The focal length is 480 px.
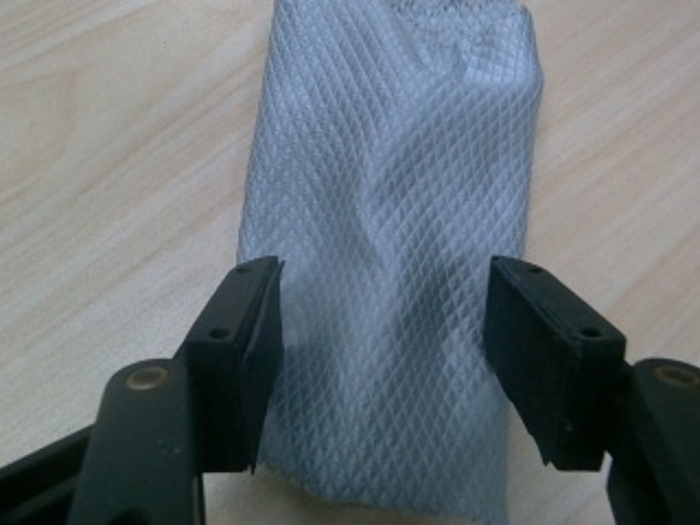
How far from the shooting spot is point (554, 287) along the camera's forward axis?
3.20 inches

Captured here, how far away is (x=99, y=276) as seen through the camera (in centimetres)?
12.3

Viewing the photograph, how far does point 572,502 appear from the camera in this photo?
11.3 centimetres

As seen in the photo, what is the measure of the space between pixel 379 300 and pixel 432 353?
1.5cm

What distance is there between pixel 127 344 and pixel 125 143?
5.7 centimetres

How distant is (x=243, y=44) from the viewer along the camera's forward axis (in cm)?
14.4

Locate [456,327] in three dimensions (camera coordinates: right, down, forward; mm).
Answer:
(21, 13, 97)

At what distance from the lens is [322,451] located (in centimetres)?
8.8

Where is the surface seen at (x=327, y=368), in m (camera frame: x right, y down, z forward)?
(-0.004, 0.020, 0.091)

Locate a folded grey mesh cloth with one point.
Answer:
(390, 197)

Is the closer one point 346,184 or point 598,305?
point 346,184

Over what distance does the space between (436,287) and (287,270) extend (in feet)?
0.100

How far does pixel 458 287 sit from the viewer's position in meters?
0.098

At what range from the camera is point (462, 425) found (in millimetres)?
92

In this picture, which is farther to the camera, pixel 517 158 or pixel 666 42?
pixel 666 42

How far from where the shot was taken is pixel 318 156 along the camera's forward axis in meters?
0.101

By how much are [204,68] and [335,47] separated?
2.09 inches

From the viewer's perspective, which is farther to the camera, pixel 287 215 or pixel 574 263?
pixel 574 263
